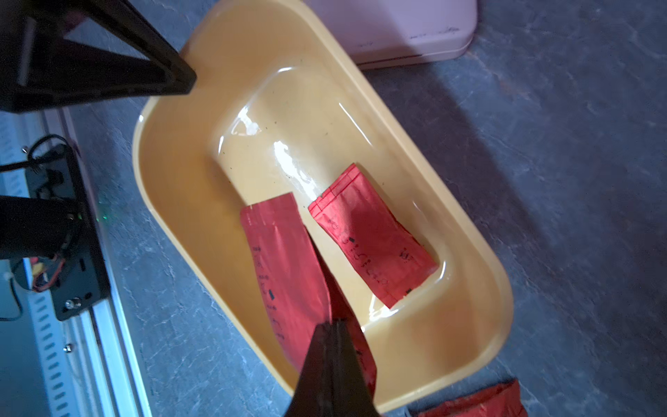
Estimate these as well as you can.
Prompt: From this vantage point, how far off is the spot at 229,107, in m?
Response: Its depth is about 0.192 metres.

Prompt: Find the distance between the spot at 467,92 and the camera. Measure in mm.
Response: Somewhere near 219 millimetres.

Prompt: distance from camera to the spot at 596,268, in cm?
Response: That's 18.7 centimetres.

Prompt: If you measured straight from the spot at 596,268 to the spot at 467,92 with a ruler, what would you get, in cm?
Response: approx 17.2 centimetres

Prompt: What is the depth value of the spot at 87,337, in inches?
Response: About 10.7 inches from the camera.

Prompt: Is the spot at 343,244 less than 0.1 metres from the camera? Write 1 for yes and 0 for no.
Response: 0

